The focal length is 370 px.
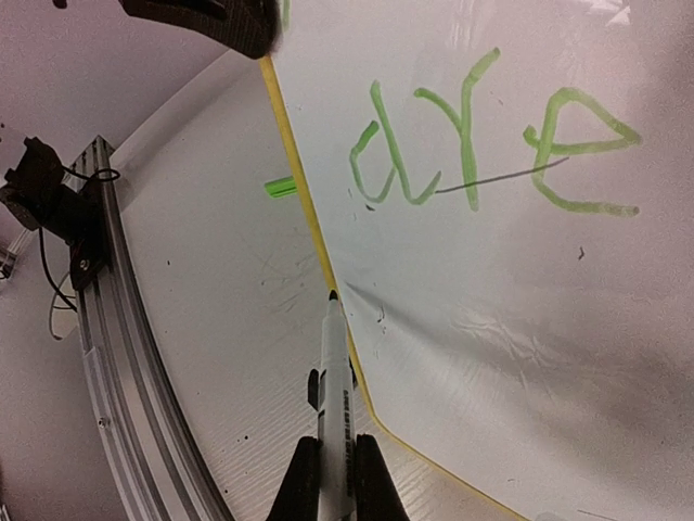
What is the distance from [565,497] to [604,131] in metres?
0.15

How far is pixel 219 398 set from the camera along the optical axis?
0.27 meters

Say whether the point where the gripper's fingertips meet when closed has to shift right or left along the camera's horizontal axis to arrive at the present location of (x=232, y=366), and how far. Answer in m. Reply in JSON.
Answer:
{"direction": "left", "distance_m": 0.085}

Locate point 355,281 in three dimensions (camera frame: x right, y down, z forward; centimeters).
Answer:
(0.6, 0.7, 13.7)

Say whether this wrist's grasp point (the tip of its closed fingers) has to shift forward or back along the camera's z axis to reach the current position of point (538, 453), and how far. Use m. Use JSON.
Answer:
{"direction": "forward", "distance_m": 0.020}

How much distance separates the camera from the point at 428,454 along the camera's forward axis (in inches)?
7.54

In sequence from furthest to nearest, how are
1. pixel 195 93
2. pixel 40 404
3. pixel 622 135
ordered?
pixel 195 93 > pixel 40 404 > pixel 622 135

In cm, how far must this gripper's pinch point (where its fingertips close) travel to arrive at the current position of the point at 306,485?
2.5

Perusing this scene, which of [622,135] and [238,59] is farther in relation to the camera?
[238,59]

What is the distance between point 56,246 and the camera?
0.47m

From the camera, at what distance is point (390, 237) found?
108 mm

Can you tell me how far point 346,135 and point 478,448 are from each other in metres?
0.14

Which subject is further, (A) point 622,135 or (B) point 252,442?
(B) point 252,442

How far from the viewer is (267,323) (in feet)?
0.92

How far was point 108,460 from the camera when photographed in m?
0.26

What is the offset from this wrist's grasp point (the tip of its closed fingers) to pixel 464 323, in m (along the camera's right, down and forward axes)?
(0.035, -0.033, 0.013)

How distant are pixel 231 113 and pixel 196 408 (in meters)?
0.34

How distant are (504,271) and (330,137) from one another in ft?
0.20

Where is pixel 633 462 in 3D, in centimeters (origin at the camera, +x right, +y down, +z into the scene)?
(9.1, 6.1, 7.8)

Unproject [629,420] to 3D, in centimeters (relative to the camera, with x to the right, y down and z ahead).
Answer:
(7.9, 4.3, 7.4)

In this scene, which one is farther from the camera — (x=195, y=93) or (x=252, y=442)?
(x=195, y=93)

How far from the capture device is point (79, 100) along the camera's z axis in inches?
18.21

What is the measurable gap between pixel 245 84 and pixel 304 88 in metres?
0.42

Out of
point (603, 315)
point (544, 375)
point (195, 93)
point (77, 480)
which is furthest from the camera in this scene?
point (195, 93)

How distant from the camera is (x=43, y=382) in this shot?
35.2cm

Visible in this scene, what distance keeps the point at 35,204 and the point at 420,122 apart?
0.44 metres

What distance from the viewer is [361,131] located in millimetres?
92
